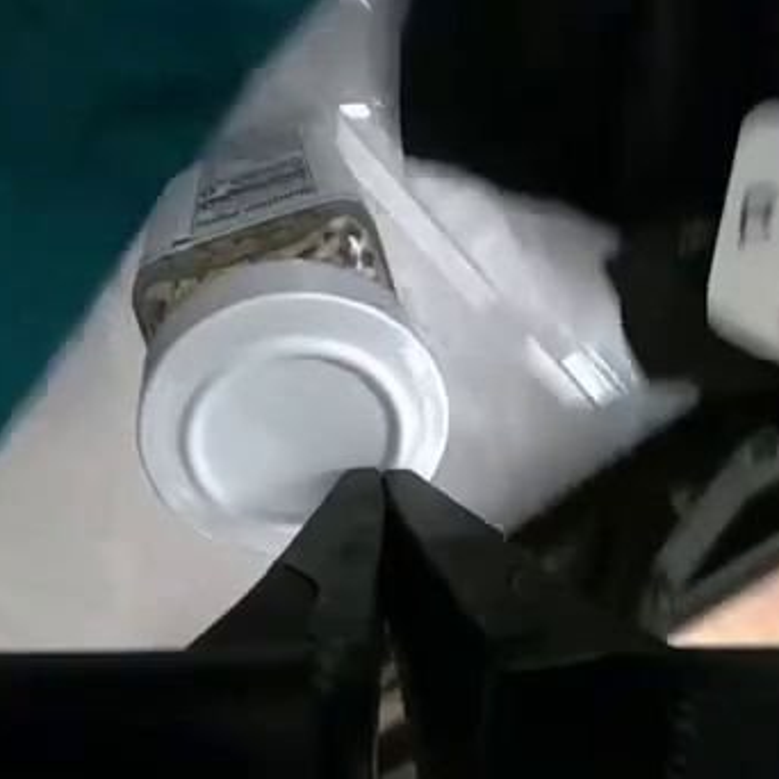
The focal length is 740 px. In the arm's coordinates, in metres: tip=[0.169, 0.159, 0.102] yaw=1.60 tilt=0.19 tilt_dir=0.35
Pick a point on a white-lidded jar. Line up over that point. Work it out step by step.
White-lidded jar: at (294, 383)
Spot straight below the gripper: (331, 234)
Offset right in the image ≈ -0.013 m
Offset up in the image ≈ 0.016 m (measured parallel to the ground, though from here the point appears below the landing spot)
Image right, in the arm's axes = (cos(yaw), sin(yaw)) = (cos(1.60), sin(1.60)) = (-0.029, 1.000)
Image up, in the arm's axes = (-sin(yaw), cos(yaw)) = (-1.000, -0.029)
Move = offset right · image right + offset up · image up = -0.013 · (-0.029, 1.000) + 0.016 · (-1.000, -0.029) = (-0.016, -0.013) m
Target = tip + move = (0.169, 0.159) + (-0.016, -0.013) = (0.153, 0.146) m
Distance to move = √((-0.016)² + (-0.013)²) = 0.021 m
Lined up before the move (within 0.02 m)? 0.021 ≥ 0.02, so no
